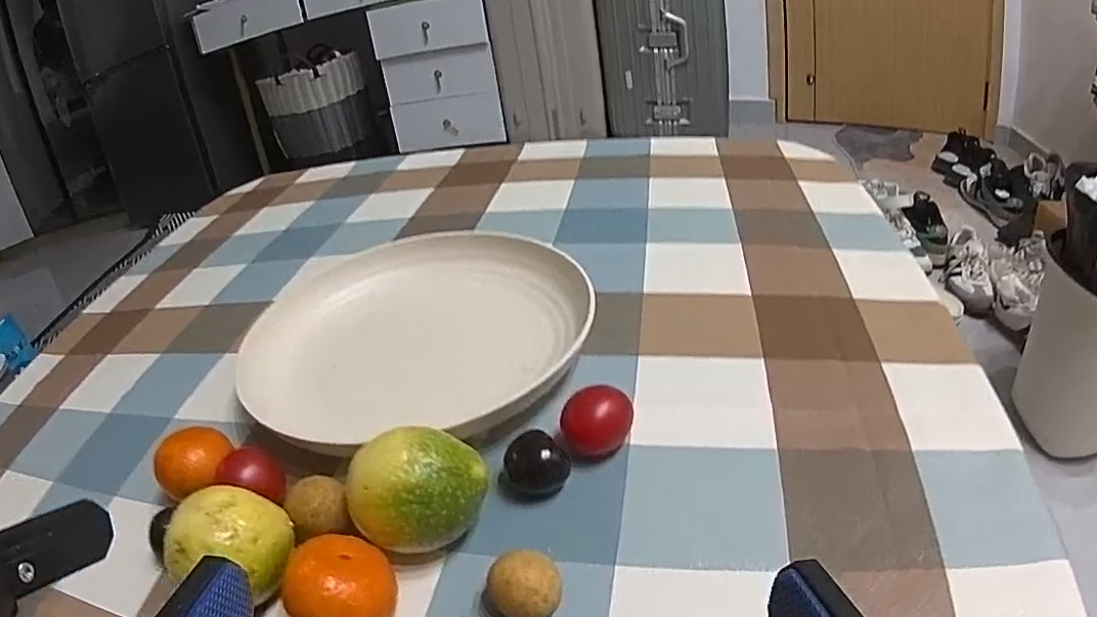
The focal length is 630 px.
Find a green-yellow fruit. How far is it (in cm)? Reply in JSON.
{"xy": [415, 485], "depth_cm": 21.6}
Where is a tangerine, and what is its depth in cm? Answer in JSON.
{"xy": [341, 581], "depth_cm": 19.8}
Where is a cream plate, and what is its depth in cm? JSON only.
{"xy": [455, 333], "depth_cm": 35.5}
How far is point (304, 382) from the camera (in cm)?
34.0
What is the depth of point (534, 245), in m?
0.376
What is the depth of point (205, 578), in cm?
9.5
